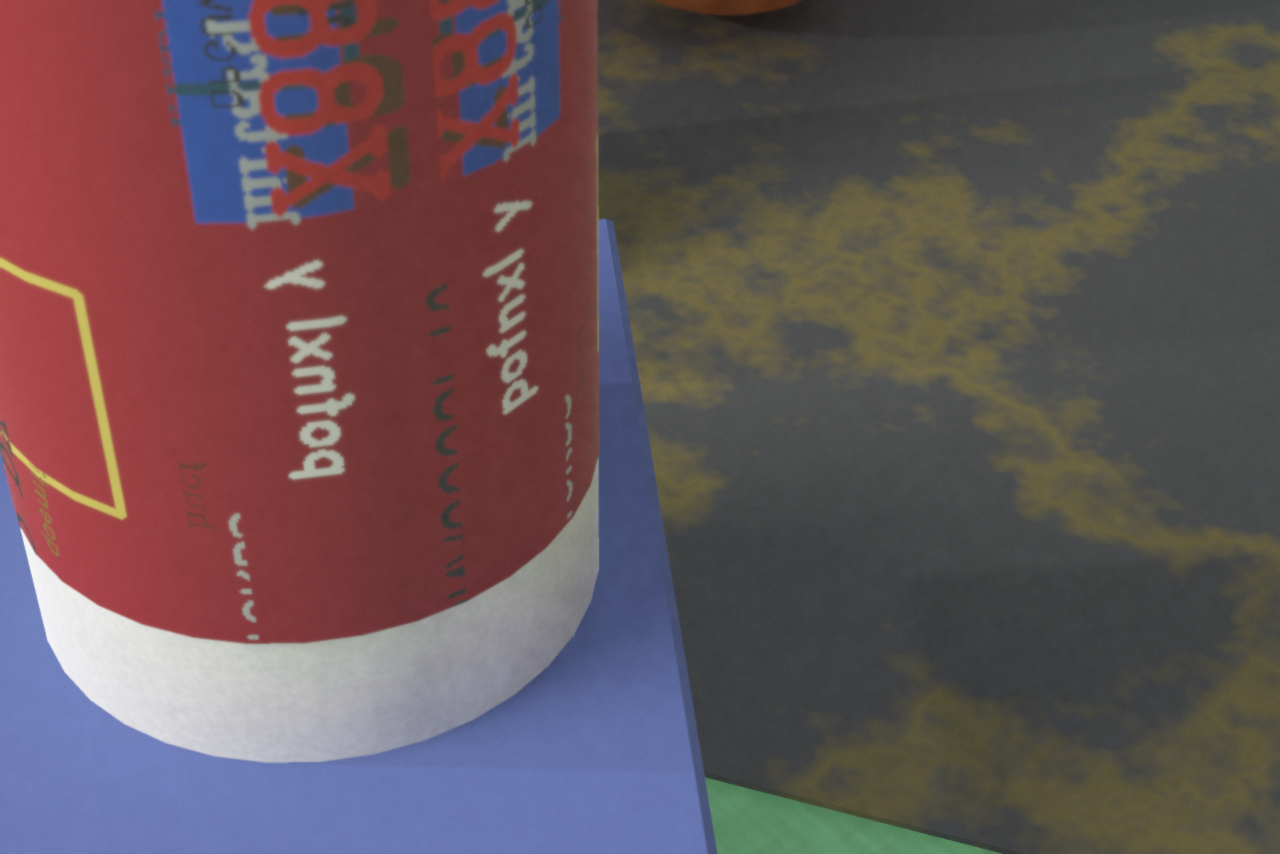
> point (714, 192) further from lens than point (690, 607)
Format: JSON
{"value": true}
> Can you see whether point (5, 482) or point (148, 794) is farther from the camera? Format: JSON
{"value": "point (5, 482)"}
> Which has the lower depth value, point (459, 103) or point (196, 635)? Format: JSON
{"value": "point (459, 103)"}
> Let me know the depth of point (387, 106). I need it in centimeters. Format: JSON
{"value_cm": 14.3}
> Next, the distance between point (196, 635) and point (5, 482). I need it in centimeters. Format: JSON
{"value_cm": 5.0}
> Estimate the real-world distance between point (148, 794) and point (690, 607). I need it in centimeters. Format: JSON
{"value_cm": 12.2}
